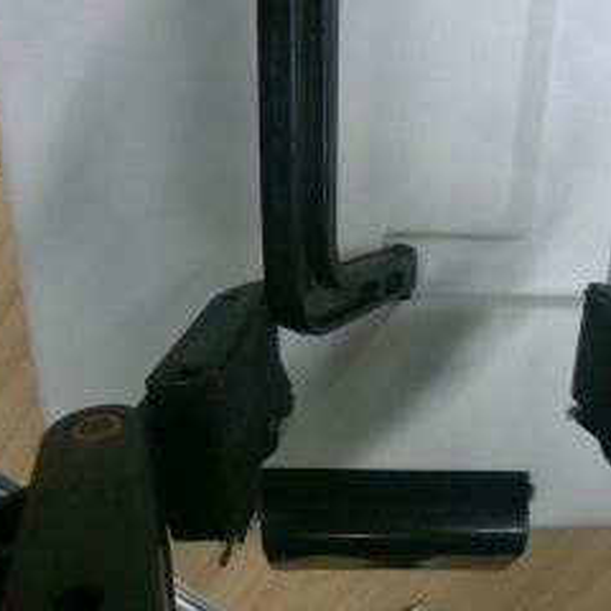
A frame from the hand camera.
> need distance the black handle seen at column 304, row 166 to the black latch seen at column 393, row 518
0.097 metres
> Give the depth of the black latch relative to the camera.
0.138 metres
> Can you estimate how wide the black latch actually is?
0.024 metres
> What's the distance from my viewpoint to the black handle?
0.074 metres
